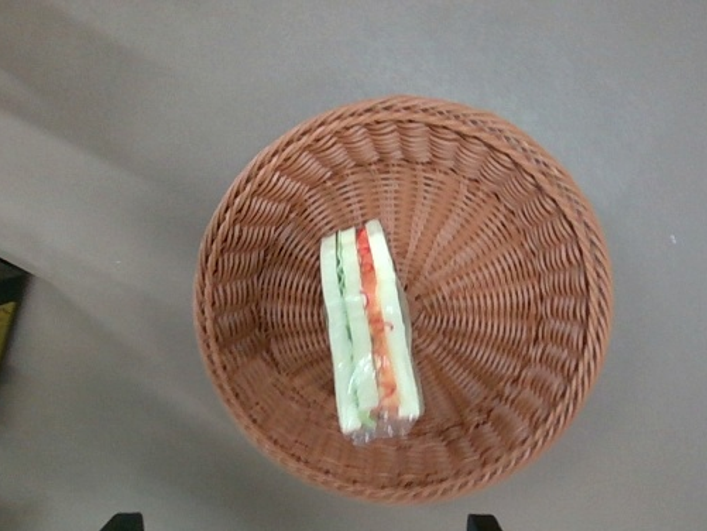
the basket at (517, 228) horizontal side vs hand = right
tool tip to the basket along axis (centimetres) = 26
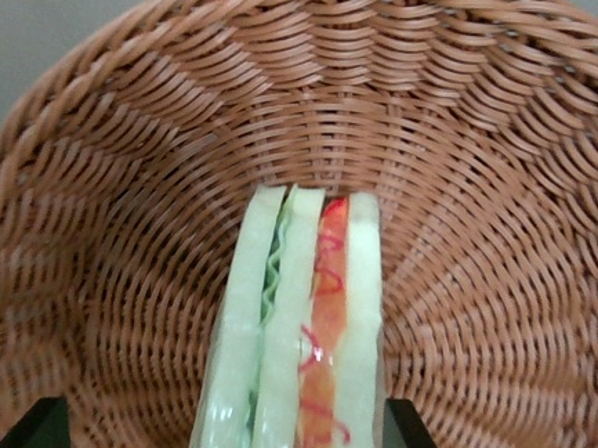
the sandwich at (286, 380) horizontal side vs hand = right
tool tip to the basket at (101, 256) along axis (centimetres) = 7
